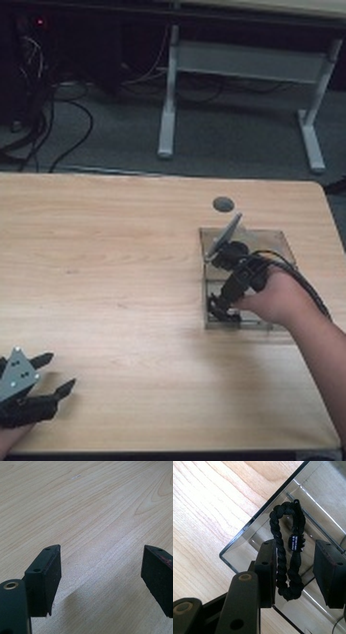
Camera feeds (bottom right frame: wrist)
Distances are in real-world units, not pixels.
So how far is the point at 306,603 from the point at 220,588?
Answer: 0.089 m
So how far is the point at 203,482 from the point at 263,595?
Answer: 0.120 m
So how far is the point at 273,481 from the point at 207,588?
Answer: 0.124 m
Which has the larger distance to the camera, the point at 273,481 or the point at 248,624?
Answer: the point at 273,481
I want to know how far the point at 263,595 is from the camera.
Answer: 0.079 m
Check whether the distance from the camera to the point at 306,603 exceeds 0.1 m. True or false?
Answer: true
